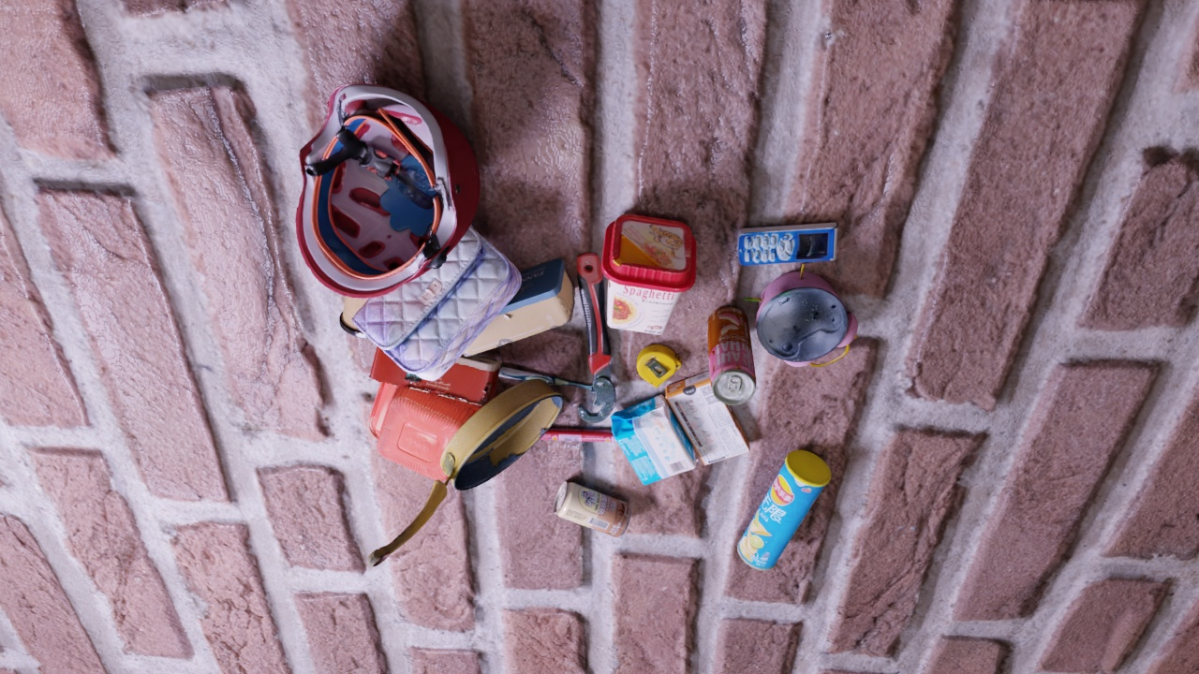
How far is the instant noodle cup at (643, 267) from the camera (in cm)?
109.3
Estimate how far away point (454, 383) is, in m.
1.15
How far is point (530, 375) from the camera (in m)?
1.25
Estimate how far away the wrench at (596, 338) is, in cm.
119.9
